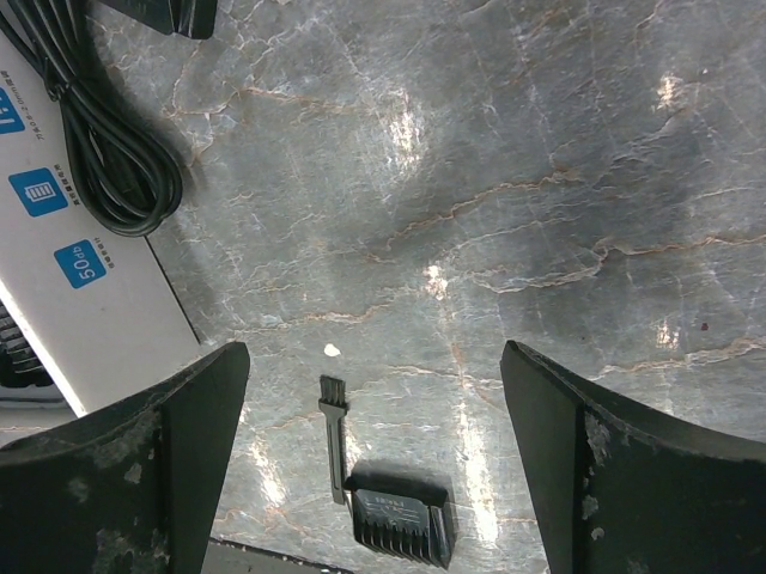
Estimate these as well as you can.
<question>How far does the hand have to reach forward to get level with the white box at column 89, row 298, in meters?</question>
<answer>I'd say 0.032 m.</answer>
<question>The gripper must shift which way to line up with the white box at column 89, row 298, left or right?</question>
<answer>Should be left.</answer>
